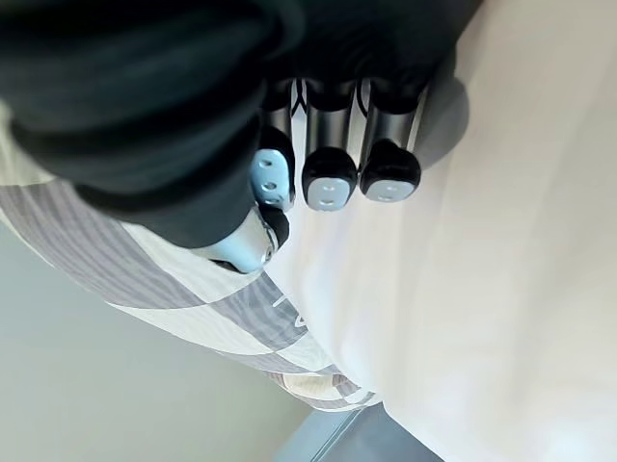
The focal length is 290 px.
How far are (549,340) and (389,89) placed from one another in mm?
116

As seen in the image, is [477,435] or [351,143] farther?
[477,435]

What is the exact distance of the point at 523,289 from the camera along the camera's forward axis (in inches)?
4.53

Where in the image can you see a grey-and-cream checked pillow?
(146, 279)

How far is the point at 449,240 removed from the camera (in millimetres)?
126

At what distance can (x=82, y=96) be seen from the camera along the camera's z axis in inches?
1.77

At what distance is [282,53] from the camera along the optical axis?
0.065m

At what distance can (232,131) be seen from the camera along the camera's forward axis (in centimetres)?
5.9

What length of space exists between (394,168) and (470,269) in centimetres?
7.1

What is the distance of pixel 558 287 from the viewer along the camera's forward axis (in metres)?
0.106

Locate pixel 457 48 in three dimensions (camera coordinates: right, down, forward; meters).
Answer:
(0.049, -0.061, 0.091)

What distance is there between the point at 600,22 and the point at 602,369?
0.117 metres

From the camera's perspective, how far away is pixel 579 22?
0.235 ft

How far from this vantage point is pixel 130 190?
0.060 meters

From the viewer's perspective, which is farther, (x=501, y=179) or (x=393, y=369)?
(x=393, y=369)

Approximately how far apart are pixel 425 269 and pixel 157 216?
119 mm

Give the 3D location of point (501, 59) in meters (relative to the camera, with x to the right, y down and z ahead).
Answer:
(0.059, -0.054, 0.085)

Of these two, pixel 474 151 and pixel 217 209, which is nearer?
pixel 217 209
